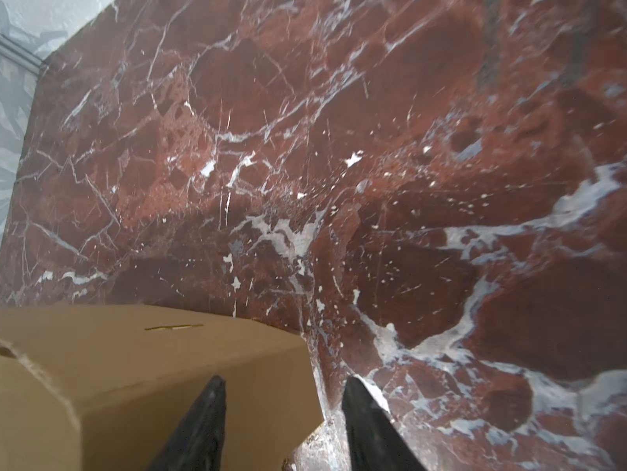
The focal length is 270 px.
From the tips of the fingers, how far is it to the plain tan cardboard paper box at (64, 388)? around 2.6 inches
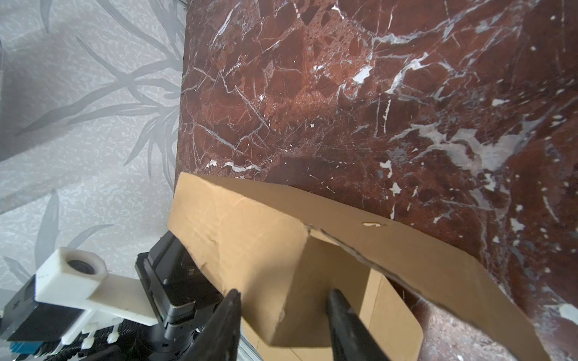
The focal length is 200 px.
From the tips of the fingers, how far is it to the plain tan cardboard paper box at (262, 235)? around 1.1 inches
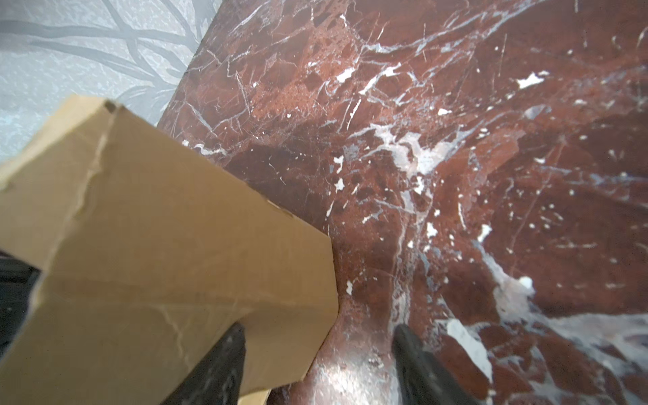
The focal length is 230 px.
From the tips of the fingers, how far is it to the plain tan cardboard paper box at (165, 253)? around 2.5 inches
